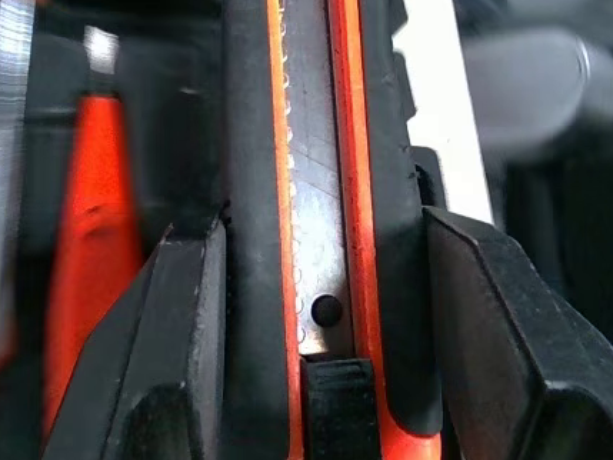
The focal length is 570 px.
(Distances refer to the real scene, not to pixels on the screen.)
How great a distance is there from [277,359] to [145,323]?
0.085ft

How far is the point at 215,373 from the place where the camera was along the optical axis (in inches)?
3.09

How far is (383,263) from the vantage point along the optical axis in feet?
0.311

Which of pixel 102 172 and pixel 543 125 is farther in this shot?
pixel 543 125

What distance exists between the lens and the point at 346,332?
0.097 metres

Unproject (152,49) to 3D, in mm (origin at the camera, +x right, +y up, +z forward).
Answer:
(-37, 43, 131)

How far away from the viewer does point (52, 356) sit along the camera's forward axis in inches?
4.29

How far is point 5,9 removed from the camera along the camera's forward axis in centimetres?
12.5

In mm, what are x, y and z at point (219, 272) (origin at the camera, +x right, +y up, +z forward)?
(-13, -6, 87)

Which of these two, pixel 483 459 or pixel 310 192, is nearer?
pixel 483 459

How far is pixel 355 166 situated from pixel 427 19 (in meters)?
0.124

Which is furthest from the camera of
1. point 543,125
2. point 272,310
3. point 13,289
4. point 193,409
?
point 543,125

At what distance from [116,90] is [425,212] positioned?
0.075 metres

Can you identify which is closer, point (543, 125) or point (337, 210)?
point (337, 210)

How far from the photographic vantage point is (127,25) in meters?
0.138

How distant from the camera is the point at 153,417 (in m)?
0.061

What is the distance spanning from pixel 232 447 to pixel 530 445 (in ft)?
0.136

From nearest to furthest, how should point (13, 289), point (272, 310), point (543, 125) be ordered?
point (272, 310) < point (13, 289) < point (543, 125)

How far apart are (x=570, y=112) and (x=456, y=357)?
12.30 inches

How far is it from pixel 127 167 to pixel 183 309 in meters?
0.061

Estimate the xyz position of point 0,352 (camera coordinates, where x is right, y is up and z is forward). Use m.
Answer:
(-0.059, -0.024, 0.107)

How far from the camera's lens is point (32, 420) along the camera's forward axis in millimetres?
107

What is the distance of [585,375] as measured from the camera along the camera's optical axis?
0.063m
